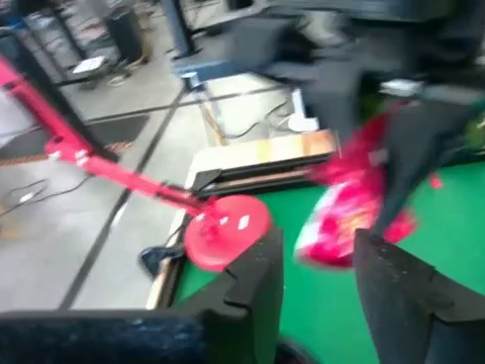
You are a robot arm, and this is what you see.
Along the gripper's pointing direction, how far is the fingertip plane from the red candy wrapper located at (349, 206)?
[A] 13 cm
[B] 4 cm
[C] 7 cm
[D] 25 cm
[B]
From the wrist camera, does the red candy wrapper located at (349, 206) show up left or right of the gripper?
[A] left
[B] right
[B]
